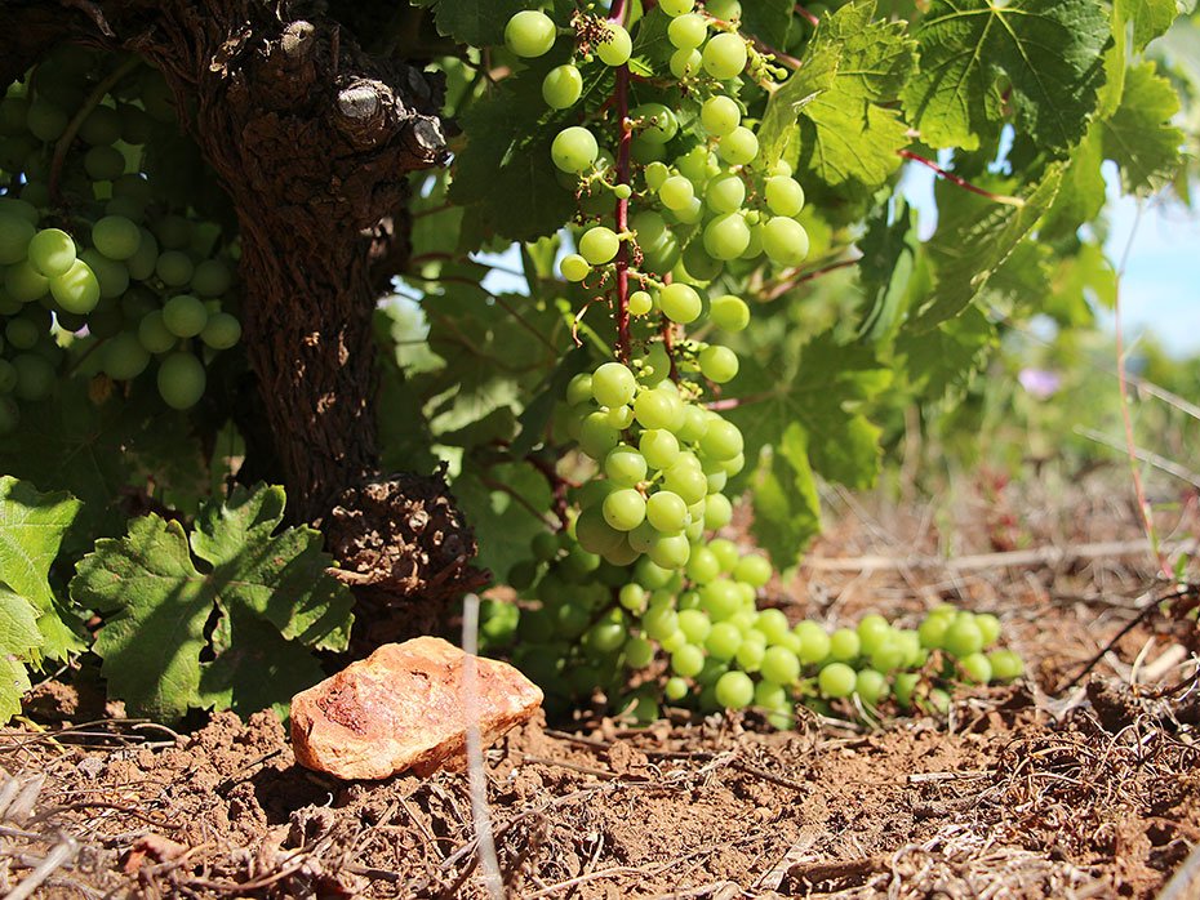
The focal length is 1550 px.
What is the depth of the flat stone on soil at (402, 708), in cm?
46.6
